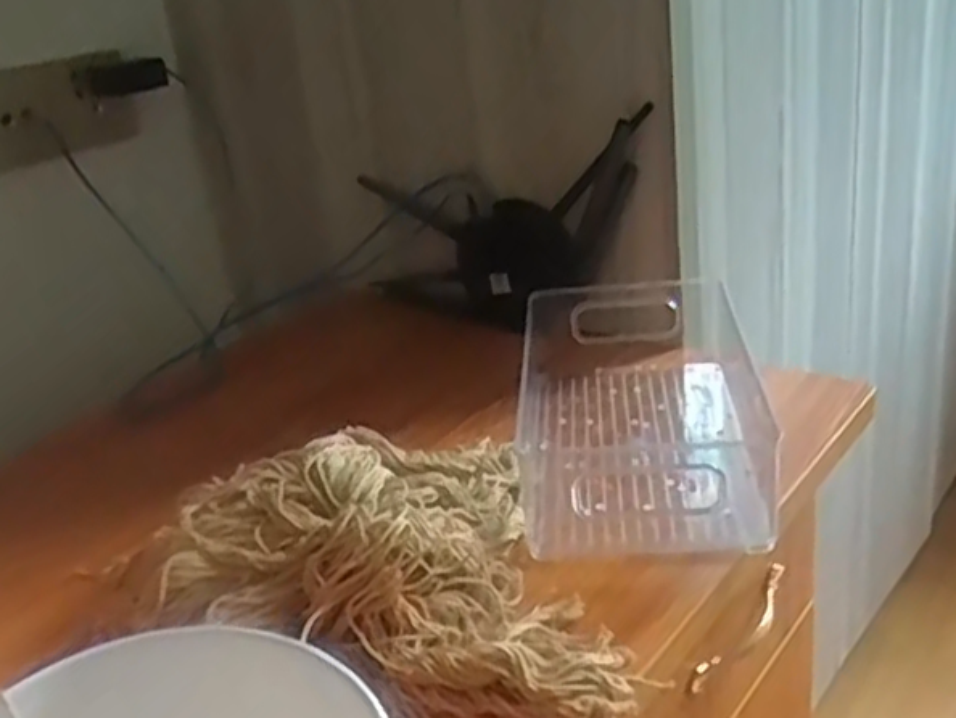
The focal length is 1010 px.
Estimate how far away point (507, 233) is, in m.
0.868
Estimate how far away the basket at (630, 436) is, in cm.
71.7
